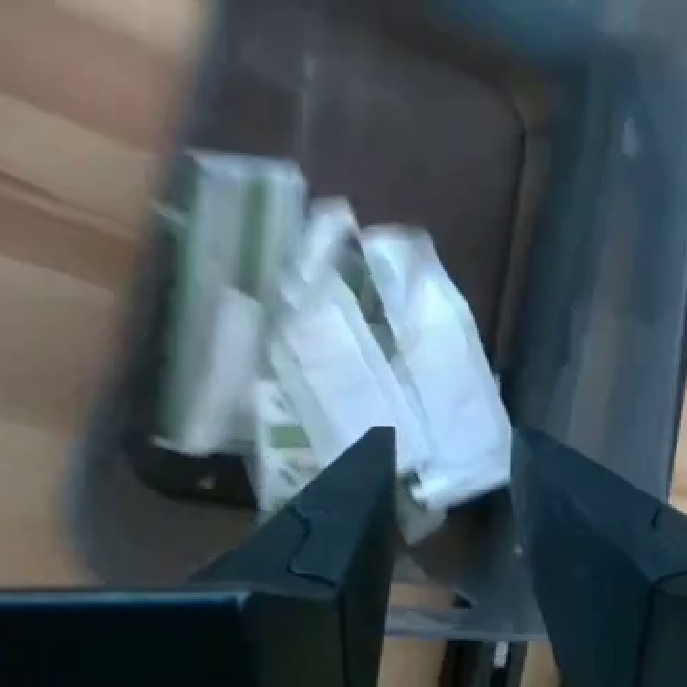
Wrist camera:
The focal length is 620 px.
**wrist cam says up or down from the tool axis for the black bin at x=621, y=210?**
Up.

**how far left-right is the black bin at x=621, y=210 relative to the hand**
67 millimeters right.

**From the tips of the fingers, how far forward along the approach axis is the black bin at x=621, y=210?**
~128 millimeters.

